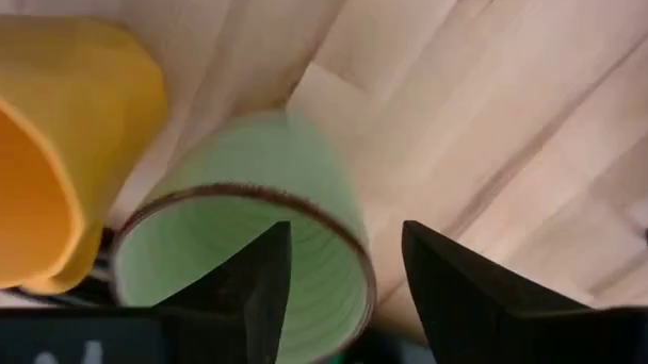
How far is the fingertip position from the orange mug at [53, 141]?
9.2 centimetres

